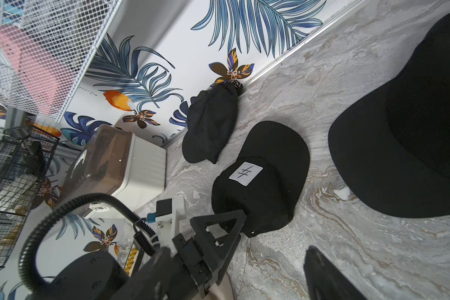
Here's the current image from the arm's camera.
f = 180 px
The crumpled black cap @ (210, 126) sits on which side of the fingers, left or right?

left

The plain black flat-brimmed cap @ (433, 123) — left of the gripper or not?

no

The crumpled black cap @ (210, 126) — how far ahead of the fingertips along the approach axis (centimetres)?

35.5

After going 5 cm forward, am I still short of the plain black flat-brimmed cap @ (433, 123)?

yes

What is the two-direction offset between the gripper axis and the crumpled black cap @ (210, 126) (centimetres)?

left by 7.4; down by 4.7

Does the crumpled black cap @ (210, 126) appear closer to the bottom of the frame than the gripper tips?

no

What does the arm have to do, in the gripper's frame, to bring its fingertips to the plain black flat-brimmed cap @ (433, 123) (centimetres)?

right by 20.8; up by 3.1; forward by 12.5

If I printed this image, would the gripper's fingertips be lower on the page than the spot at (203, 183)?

yes

